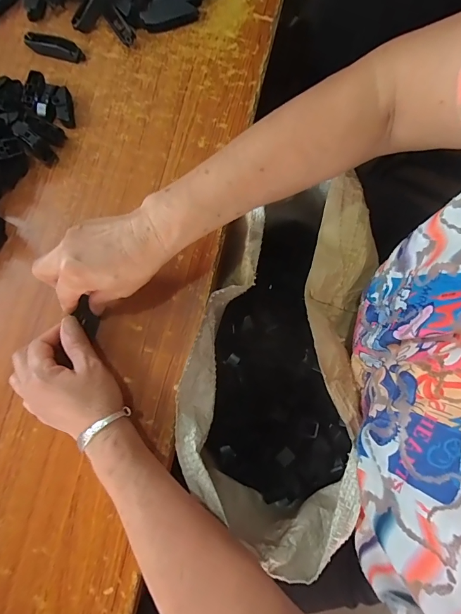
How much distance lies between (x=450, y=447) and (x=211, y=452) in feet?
1.118

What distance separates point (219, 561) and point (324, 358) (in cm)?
20.3

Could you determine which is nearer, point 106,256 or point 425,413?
point 425,413

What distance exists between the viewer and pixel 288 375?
0.443m

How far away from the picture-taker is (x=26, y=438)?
0.379 metres

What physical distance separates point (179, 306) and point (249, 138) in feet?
0.608

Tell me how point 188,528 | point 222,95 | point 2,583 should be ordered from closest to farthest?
1. point 188,528
2. point 2,583
3. point 222,95

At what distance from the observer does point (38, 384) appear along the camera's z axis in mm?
324

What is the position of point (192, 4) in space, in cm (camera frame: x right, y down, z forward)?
(-4.8, -38.6, 45.8)

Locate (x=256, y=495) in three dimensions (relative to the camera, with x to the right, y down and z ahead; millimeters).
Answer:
(32, 233, 443)

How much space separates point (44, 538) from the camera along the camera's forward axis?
0.359 m

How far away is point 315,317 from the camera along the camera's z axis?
0.391 m

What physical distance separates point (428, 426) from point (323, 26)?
0.589 meters

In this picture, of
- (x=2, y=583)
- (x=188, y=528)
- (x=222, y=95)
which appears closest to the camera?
(x=188, y=528)

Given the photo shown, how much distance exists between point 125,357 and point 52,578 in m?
0.223

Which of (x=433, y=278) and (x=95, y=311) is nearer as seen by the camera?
(x=433, y=278)

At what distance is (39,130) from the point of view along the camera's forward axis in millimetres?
420

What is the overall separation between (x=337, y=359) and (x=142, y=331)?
0.701ft

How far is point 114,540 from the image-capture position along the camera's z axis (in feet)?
1.175

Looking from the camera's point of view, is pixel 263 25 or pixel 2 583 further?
pixel 263 25

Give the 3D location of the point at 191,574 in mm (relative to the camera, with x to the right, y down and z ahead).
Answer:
(-28, 195, 262)

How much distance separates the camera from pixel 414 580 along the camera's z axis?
0.204 meters

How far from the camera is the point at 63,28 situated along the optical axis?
0.471 m
